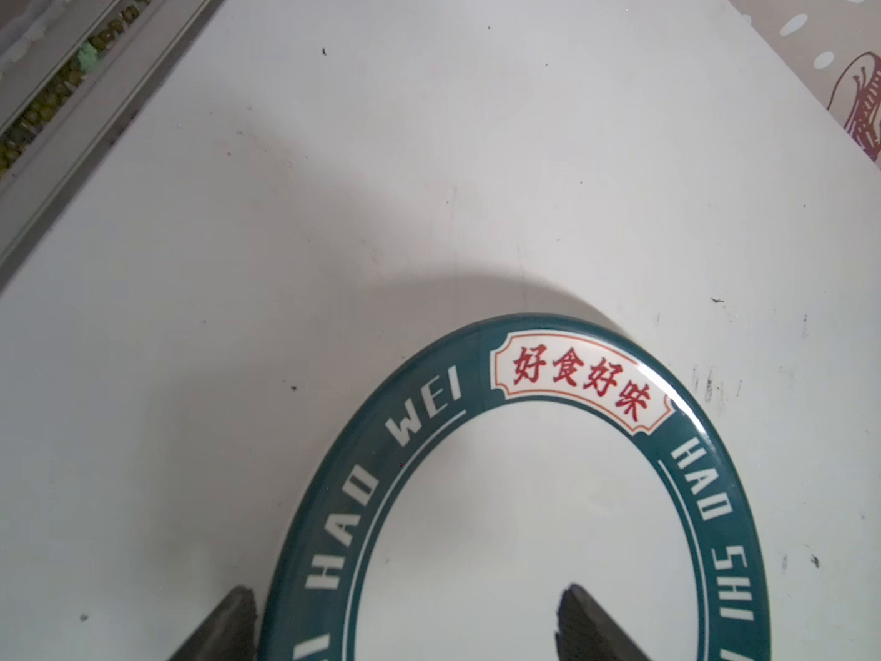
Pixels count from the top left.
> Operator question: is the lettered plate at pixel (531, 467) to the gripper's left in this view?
no
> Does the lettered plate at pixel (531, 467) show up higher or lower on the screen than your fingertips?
higher
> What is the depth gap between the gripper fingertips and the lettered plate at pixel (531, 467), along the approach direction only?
52 mm
